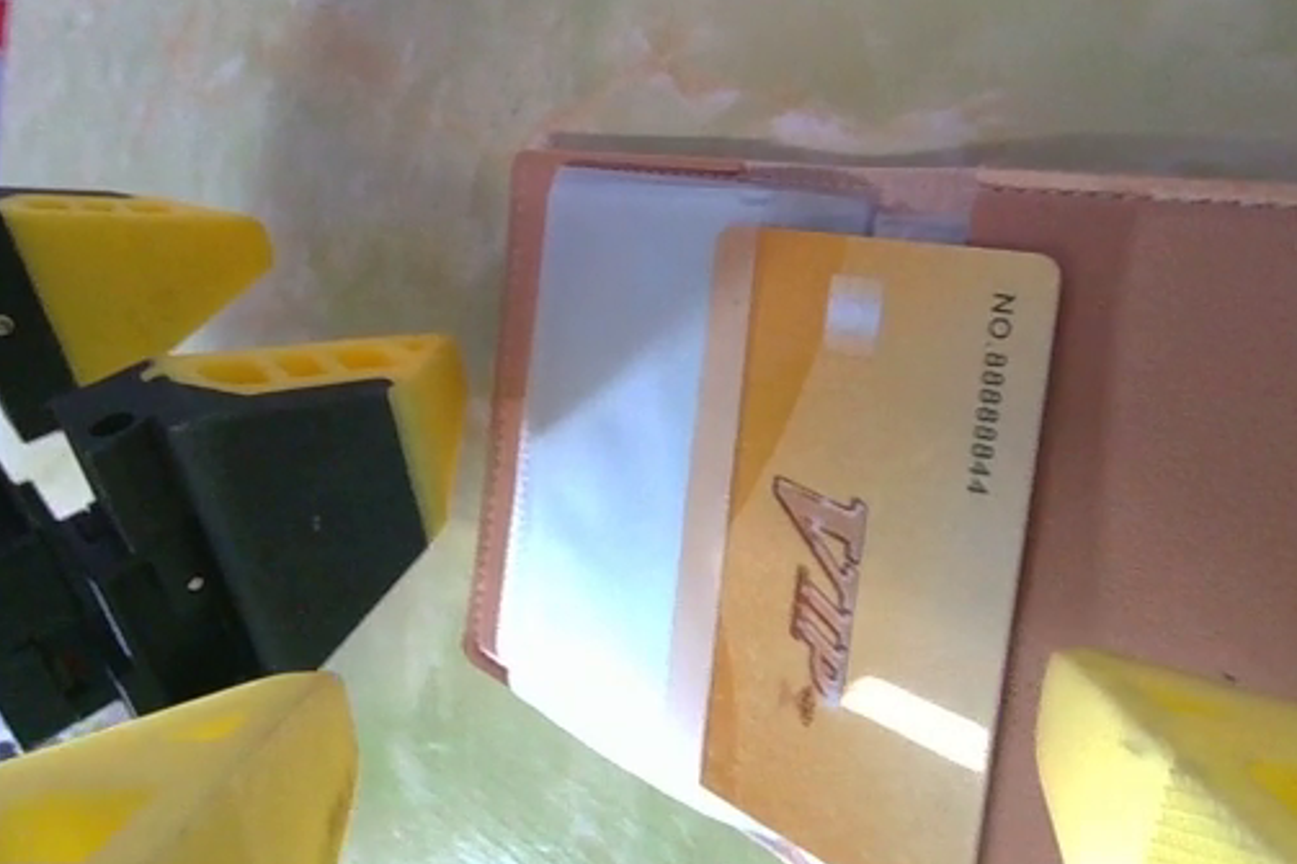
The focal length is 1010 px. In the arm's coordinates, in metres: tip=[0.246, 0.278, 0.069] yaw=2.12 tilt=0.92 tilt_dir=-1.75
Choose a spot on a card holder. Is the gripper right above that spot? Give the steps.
Card holder: at (1236, 395)
Spot straight below the gripper: (954, 635)
Offset right in the picture ≈ 0.034 m
Offset up in the picture ≈ 0.029 m
Picture right, in the arm's axes = (cos(yaw), sin(yaw)) = (cos(2.12), sin(2.12)) = (-0.522, 0.853)
Picture up, in the arm's axes = (-sin(yaw), cos(yaw)) = (-0.853, -0.522)
Move = offset right × picture right + offset up × picture up = 0.034 × (-0.522, 0.853) + 0.029 × (-0.853, -0.522) = (-0.042, 0.014) m
Target = tip + move = (0.246, 0.278) + (-0.042, 0.014) = (0.204, 0.292) m
Length of the move = √((-0.042)² + 0.014²) = 0.044 m
Lined up (within 0.02 m)? 0.044 ≥ 0.02, so no
